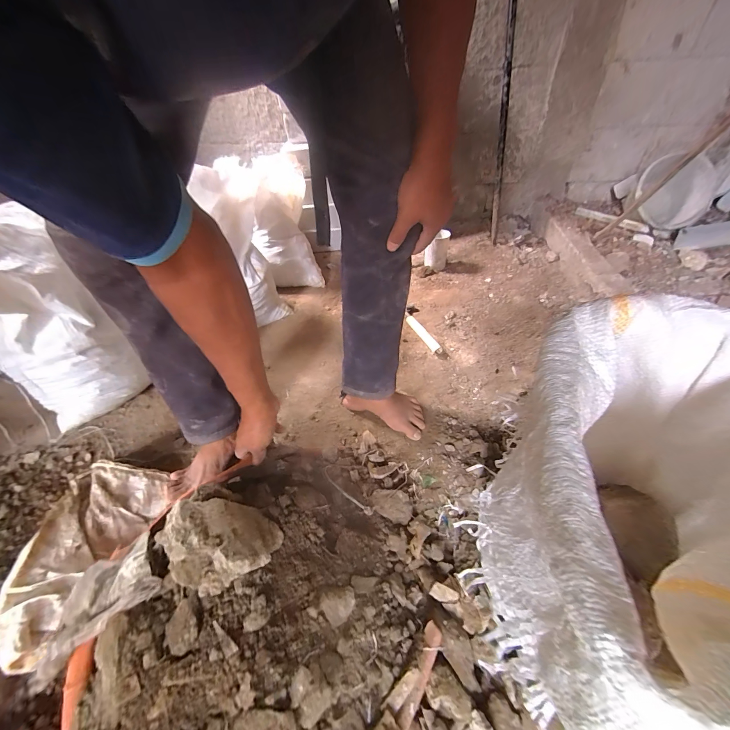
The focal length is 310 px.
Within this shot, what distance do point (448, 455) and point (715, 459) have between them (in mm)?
430

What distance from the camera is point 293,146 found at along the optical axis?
1.21m

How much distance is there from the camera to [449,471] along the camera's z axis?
2.072 feet

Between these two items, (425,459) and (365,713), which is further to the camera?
(425,459)

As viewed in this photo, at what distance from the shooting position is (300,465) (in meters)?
0.55

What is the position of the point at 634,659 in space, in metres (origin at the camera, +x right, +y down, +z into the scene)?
(0.090, 0.099, 0.103)

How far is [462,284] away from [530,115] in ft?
2.33

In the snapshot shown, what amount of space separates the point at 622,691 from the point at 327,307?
1.08 meters

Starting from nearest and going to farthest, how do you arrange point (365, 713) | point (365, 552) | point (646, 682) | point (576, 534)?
point (646, 682)
point (576, 534)
point (365, 713)
point (365, 552)

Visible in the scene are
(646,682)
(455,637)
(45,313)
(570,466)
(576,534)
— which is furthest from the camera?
(45,313)

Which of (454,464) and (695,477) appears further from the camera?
(454,464)

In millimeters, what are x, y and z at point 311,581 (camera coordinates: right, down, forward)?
(-71, 291, 414)

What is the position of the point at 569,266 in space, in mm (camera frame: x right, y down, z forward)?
(708, -342, 1068)

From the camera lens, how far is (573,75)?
1080mm

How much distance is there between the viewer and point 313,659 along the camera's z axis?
0.36 meters

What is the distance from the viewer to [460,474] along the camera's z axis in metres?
0.62

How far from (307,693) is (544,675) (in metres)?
0.32

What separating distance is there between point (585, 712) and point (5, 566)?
77.2 cm

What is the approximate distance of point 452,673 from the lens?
0.40 metres

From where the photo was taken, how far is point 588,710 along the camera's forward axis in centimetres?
12.3

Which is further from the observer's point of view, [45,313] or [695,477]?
[45,313]

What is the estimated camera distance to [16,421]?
2.515 ft

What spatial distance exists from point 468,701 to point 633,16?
1752 mm
